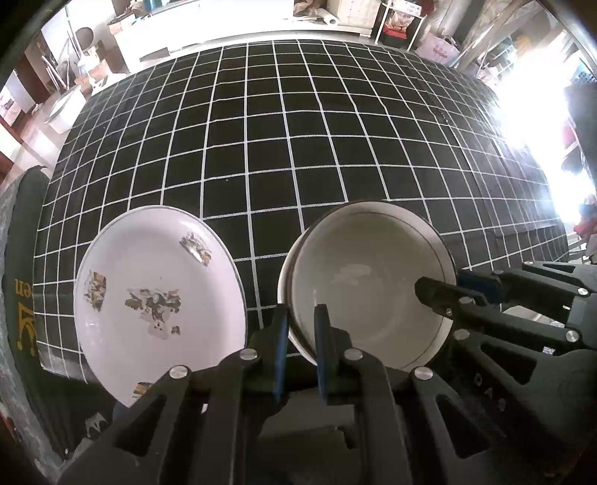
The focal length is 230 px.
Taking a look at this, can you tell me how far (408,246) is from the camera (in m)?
0.14

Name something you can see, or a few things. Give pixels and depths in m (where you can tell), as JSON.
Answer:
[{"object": "white grid", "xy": [284, 142], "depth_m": 0.227}, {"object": "white bowl", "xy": [366, 284], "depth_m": 0.141}, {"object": "white plate", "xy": [157, 284]}]

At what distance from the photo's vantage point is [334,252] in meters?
0.14

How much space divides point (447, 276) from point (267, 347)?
0.405 feet

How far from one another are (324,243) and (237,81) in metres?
0.29

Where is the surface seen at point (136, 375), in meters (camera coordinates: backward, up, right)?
(-0.146, -0.116, -0.154)

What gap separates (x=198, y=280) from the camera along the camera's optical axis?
0.17m

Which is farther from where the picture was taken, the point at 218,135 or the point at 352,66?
the point at 352,66

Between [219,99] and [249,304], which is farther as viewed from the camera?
[219,99]

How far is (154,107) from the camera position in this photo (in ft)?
0.76

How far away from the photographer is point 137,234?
0.516 ft

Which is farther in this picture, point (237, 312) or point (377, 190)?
point (377, 190)

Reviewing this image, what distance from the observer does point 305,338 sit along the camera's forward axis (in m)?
0.11

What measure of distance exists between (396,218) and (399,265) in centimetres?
3.1

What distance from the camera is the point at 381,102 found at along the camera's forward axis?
0.27m

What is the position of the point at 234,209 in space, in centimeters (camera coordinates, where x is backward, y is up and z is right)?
(-20.3, 3.8, -6.3)

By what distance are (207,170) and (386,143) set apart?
20.8 centimetres

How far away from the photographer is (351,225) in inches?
5.41
